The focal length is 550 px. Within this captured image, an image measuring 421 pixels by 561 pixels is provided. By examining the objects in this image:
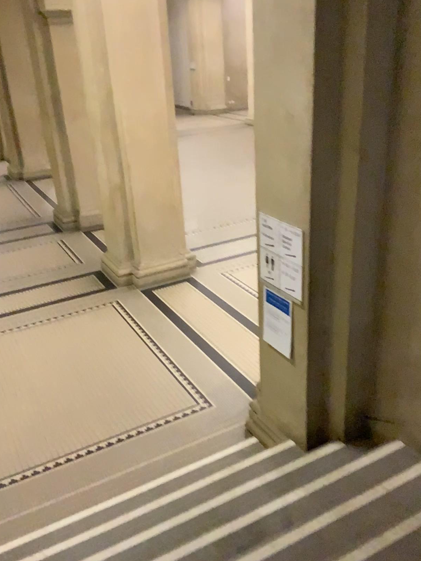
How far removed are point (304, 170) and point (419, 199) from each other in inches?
23.0

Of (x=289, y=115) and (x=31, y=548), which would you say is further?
(x=31, y=548)

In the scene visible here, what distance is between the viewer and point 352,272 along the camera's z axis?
2925 mm

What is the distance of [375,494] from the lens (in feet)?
8.53

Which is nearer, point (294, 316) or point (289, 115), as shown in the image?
point (289, 115)

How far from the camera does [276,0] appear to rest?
2.70m

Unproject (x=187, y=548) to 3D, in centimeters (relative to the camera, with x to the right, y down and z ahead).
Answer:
(-11, 126, 258)

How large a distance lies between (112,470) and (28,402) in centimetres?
120

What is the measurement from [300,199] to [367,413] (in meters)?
1.40

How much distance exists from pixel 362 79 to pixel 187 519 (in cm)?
239

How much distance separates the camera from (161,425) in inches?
173

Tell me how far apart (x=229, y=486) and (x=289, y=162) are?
1.90 m

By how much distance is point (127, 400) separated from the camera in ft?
15.5

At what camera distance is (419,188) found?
2.60 metres

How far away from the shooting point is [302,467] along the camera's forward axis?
3257 mm

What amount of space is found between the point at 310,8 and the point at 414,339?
171 cm

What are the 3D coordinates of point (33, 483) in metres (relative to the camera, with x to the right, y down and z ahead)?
(-1.25, 1.43, 3.91)

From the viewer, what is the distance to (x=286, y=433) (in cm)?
368

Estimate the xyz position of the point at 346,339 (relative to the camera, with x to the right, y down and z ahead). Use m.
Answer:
(0.78, 0.34, 3.12)

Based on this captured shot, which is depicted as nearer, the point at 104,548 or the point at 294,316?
the point at 104,548

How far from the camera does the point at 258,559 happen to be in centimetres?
229
